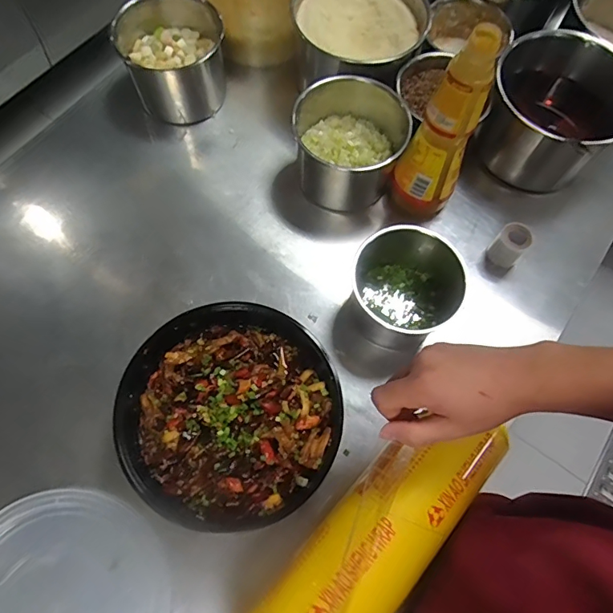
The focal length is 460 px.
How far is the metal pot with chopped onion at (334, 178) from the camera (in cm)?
65.5
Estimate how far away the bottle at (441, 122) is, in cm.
57.1
